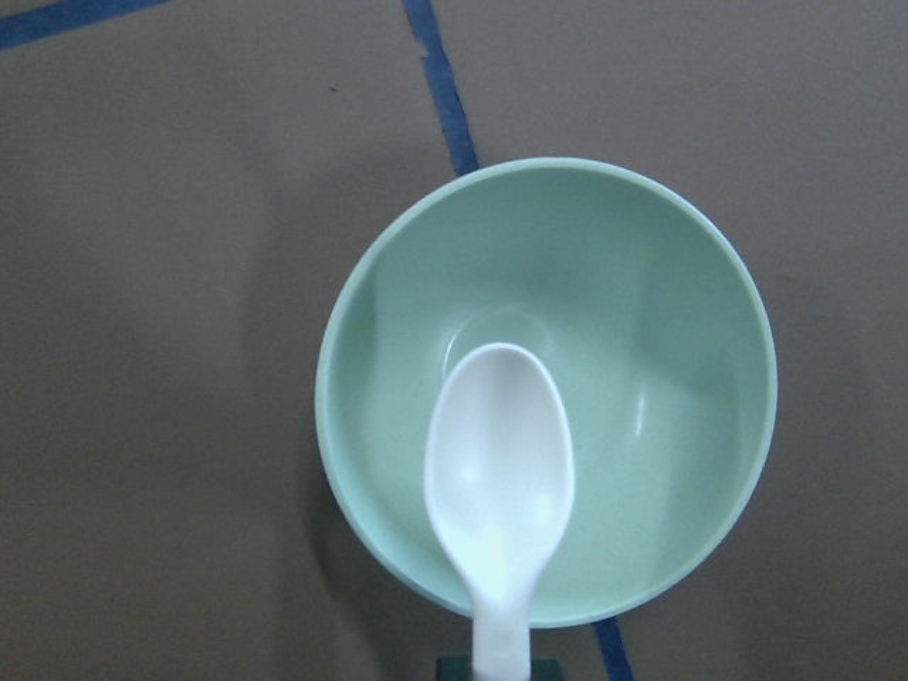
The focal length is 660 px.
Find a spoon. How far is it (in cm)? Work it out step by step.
Location: (498, 475)
Edges: (427, 512), (571, 512)
Size in the image = 571 - 427 = 144 px
Real size ≈ 3.2 cm
Distance = focal length · real size / size in the image = 660 · 3.2 / 144 = 14.7 cm
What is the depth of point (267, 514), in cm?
23.6
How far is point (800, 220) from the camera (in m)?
0.252
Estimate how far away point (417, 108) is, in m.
0.234
